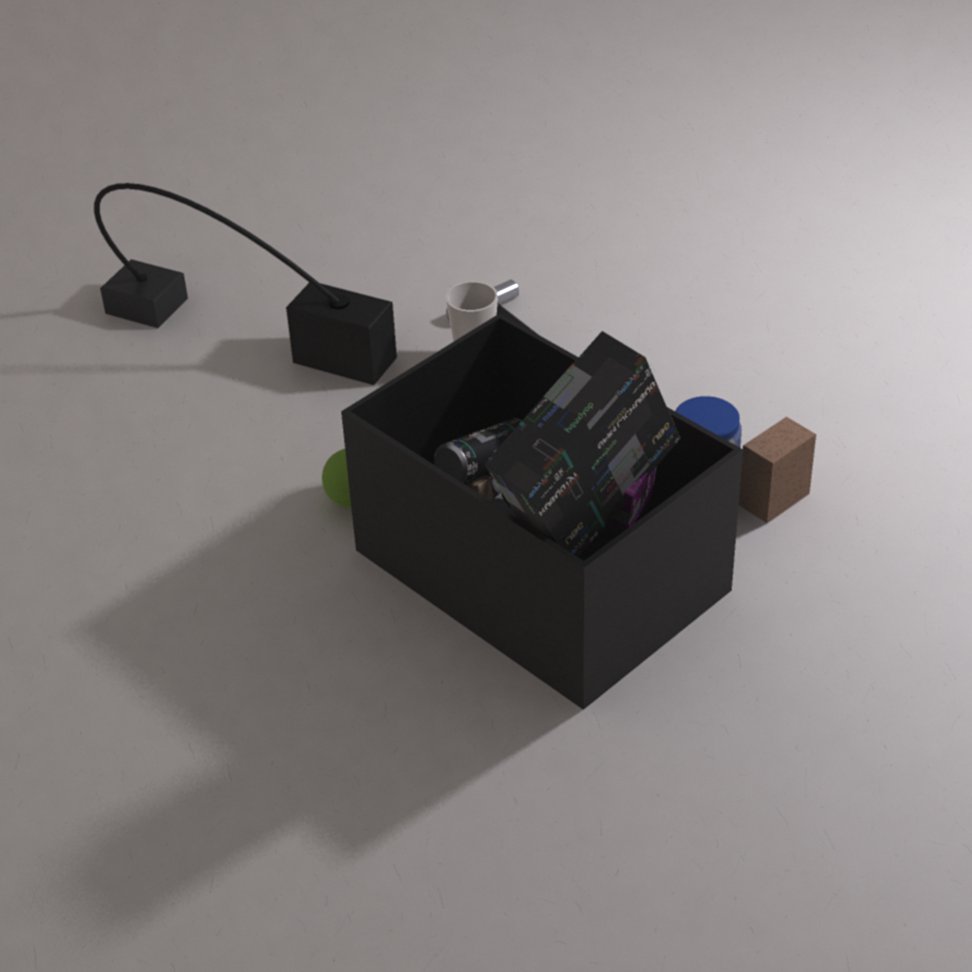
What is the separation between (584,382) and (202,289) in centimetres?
95.5

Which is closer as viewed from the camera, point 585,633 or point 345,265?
point 585,633

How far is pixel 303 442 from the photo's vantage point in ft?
7.95

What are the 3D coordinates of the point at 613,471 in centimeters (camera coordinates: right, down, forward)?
(13.7, -1.5, 197.4)

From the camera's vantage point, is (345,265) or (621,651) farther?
(345,265)

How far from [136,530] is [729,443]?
758 mm

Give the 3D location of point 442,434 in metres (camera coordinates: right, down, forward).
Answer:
(-0.053, -0.063, 2.271)

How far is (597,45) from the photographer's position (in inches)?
126.44

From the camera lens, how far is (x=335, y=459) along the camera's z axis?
2288mm

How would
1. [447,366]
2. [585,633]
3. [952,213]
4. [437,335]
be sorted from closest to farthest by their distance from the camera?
[585,633]
[447,366]
[437,335]
[952,213]

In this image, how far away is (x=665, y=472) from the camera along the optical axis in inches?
84.96

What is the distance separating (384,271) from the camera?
2.71 m

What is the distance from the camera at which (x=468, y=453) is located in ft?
7.10

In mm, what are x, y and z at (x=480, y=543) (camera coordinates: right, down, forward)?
(-6, 64, 2038)

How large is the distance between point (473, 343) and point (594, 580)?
0.42 meters

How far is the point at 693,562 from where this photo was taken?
2.08m

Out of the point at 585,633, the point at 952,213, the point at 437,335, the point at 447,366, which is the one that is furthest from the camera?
the point at 952,213

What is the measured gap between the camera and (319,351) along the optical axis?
251.1 cm

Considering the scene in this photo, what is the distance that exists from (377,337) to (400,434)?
0.30m

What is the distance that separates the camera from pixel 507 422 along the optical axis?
7.365ft

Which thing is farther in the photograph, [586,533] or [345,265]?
[345,265]

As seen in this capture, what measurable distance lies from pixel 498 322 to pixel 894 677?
633mm

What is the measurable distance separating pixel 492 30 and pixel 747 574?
1.43 meters
